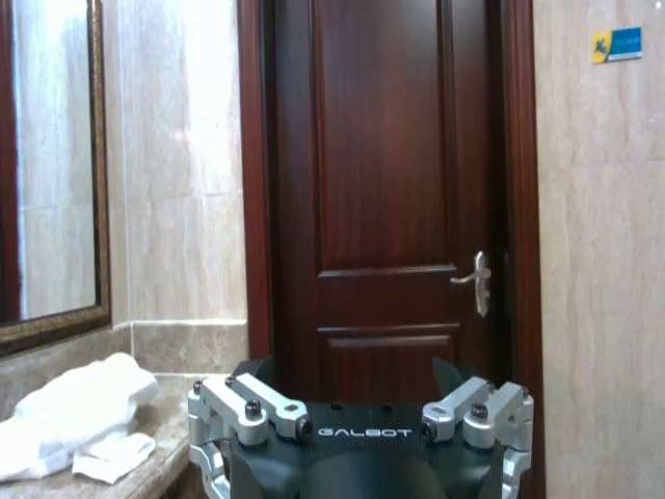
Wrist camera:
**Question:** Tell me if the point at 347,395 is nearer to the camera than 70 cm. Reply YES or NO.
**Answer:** NO

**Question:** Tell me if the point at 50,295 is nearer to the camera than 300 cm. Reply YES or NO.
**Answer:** YES

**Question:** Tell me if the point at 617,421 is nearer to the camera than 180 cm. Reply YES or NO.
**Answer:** YES

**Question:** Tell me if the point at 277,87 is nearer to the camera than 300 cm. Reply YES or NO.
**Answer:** YES

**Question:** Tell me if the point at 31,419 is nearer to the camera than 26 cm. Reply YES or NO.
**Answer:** NO

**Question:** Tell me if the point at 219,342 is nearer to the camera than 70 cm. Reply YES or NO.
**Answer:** NO

